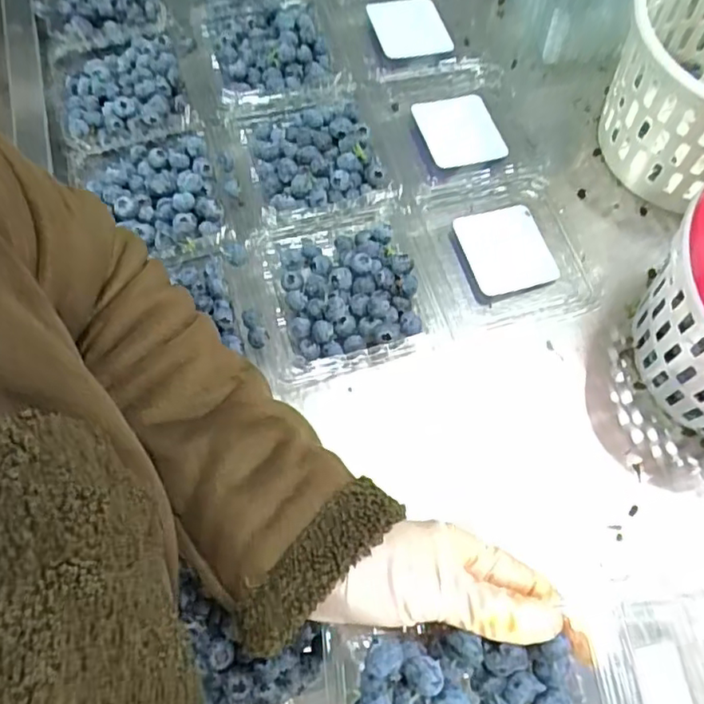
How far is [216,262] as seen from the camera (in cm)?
45.1

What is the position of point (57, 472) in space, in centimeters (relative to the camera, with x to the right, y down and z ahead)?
(-8.6, 3.5, 18.0)

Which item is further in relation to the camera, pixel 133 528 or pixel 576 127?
pixel 576 127

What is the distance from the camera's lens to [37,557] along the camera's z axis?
172mm

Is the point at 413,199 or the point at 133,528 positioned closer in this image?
the point at 133,528

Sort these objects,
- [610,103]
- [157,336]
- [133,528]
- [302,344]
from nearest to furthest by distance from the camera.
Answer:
1. [133,528]
2. [157,336]
3. [302,344]
4. [610,103]

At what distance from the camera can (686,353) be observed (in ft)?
1.221

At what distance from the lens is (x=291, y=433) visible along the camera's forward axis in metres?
0.290

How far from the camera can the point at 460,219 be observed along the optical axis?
1.590ft

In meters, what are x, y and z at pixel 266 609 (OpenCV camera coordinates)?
(-0.035, 0.107, 0.256)

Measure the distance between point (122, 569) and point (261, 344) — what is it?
9.47 inches

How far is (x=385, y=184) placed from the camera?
1.549ft

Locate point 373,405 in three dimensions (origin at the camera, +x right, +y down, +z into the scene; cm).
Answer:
(1.6, 4.1, 47.2)

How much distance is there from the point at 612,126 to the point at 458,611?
0.403m

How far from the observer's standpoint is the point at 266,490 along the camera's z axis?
0.269m

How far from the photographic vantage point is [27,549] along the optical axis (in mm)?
169

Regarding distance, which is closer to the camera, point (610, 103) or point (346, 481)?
point (346, 481)

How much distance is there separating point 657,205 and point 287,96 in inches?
12.23

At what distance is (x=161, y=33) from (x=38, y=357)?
43.2cm

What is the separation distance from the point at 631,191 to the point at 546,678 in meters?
0.383

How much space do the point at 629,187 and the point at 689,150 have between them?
69mm

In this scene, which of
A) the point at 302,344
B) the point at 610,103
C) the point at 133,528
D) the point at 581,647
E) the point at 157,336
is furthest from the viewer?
the point at 610,103

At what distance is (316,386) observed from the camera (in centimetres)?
45.8
